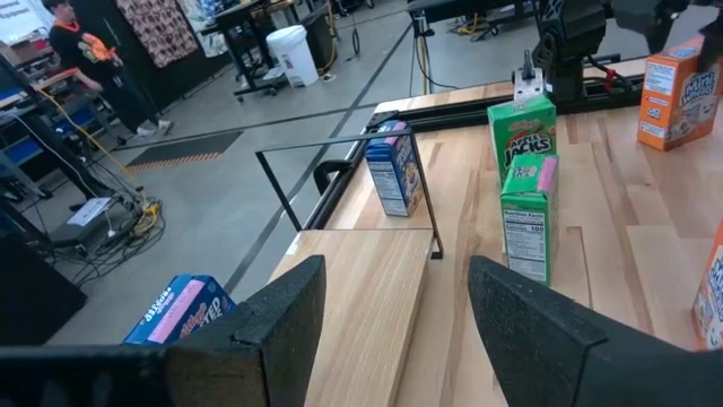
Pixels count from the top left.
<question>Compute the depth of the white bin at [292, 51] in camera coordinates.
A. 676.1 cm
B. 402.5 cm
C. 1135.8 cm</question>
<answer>B</answer>
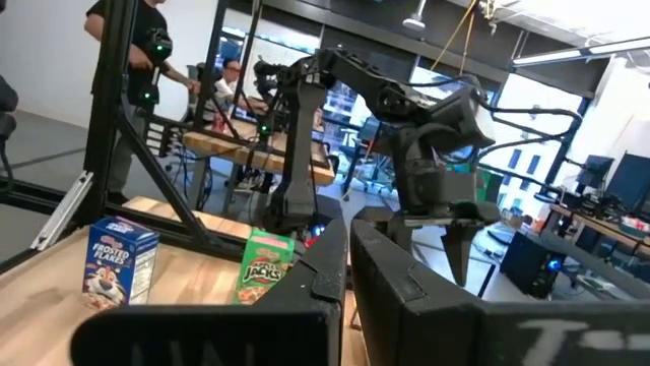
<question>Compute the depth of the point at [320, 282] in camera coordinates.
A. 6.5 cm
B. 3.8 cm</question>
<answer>A</answer>
